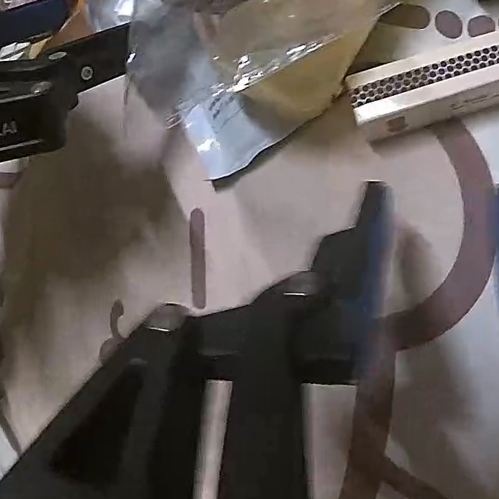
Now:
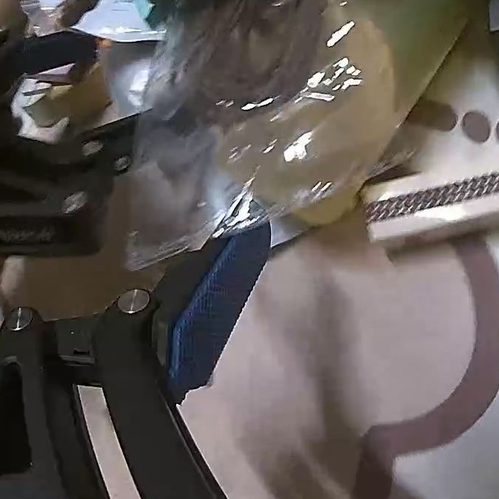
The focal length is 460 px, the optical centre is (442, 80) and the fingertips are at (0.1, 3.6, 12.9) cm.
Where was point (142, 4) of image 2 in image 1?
out of view
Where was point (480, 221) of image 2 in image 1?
[460, 101]
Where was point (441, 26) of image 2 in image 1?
out of view
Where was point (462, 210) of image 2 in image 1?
[442, 88]
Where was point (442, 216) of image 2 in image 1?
[424, 95]
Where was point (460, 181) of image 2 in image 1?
[438, 62]
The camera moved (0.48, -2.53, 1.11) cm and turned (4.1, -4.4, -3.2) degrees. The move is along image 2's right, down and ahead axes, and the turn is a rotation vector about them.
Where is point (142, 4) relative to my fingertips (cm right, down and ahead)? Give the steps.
Match in image 1: out of view, so can't triangulate
Depth by eye ≈ 16.8 cm
Right of the camera ≈ -13.2 cm
Down from the camera ≈ -3.4 cm
From the fingertips = (right, down, depth) − fingertips = (-13.2, -3.4, 16.8) − (0.1, 3.6, 12.9) = (-13.3, -7.0, 3.9) cm
If I closed now, would that point be between the fingertips? no
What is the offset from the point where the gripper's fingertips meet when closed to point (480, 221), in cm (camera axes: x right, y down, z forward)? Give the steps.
Match in image 1: (460, 101)
Lens distortion: small
With the camera's turn undone = (460, 101) rotated by (-4.1, 4.4, 3.2) degrees = (494, 136)
Parallax in y = 136 − 221 = -85 px
Pixels from centre = 136 − 80 = 56 px
Depth = (focal length × move down − pixels from centre × move ahead) / parallax = (460 × (-2.53) − 56 × 1.11) / (-85) = (-1163.8 − 62.16) / (-85) = -1225.96 / (-85) = 14.4 cm
Right of the camera ≈ 1.2 cm
Down from the camera ≈ 4.6 cm
From the fingertips = (right, down, depth) − fingertips = (1.2, 4.6, 14.4) − (0.1, 3.6, 12.9) = (1.1, 1.0, 1.5) cm
If I closed now, would that point be between the fingertips? maybe
